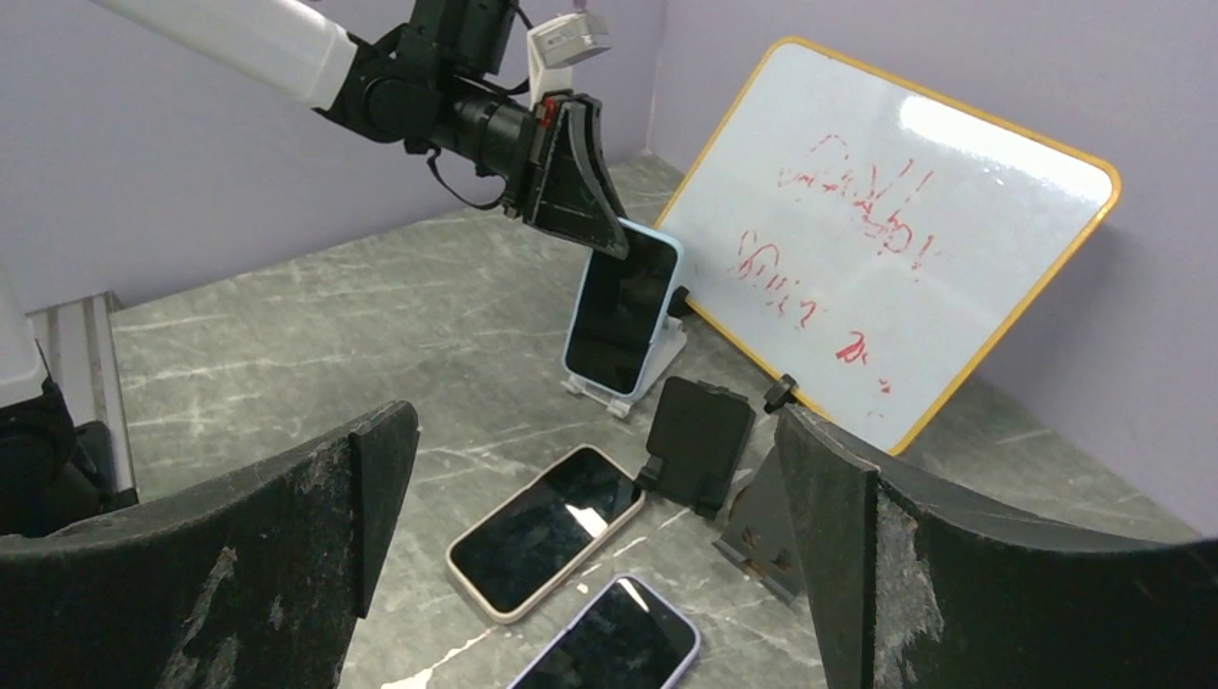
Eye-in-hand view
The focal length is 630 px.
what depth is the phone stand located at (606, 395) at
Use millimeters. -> 581 mm
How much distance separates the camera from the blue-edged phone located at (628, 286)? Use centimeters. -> 51.6 cm
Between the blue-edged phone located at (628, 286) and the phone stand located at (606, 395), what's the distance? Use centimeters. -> 11.7 cm
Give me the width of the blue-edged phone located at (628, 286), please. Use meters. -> 0.076 m
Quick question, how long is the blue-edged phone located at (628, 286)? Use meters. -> 0.142 m
